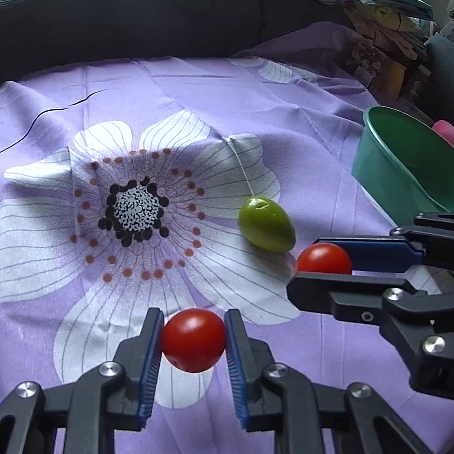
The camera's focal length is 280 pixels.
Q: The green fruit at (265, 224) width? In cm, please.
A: 4.2
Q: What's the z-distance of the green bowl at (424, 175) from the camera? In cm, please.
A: 26.3
